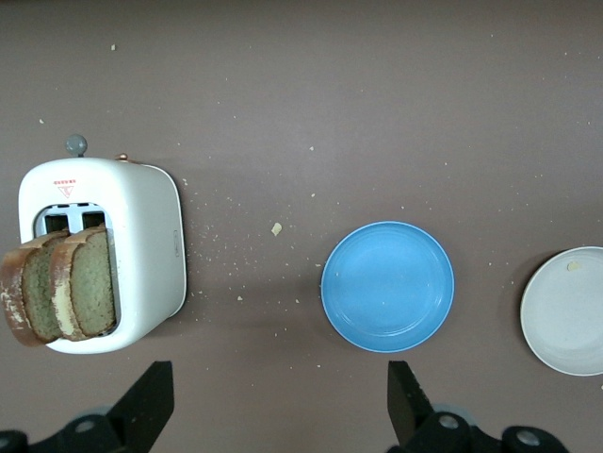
Query: How much reach is still needed along the approach axis to get level with the toaster? [mm] Number only.
Result: 237
Query: In the end effector's frame, what displacement reaches the slice seen at column 24, row 273? [mm] Number only. Count left and down and forward as positive.
Result: [+249, -8, +171]
Query: is the blue plate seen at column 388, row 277 on the gripper's right side
Write 1 for yes and 0 for no.
Result: 1
Query: right of the claw: the toaster? Write 1 for yes and 0 for no.
Result: 0
